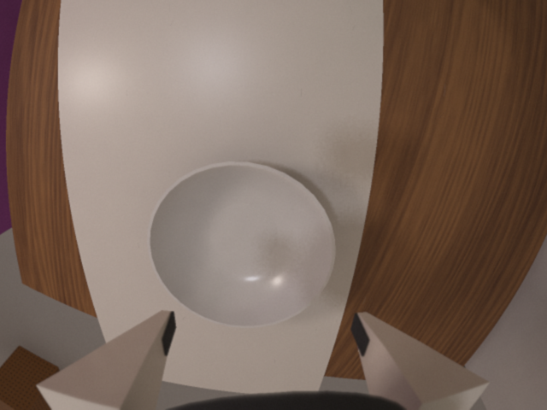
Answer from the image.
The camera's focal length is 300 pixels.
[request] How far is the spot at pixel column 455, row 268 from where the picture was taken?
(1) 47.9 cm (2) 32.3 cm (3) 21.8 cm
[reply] 2
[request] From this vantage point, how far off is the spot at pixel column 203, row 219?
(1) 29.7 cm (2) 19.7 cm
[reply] 1
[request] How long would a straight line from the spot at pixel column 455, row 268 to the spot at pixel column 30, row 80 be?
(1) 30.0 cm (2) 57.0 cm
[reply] 2
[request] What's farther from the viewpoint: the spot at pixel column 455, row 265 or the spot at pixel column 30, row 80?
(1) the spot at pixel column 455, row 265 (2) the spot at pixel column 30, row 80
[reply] 1
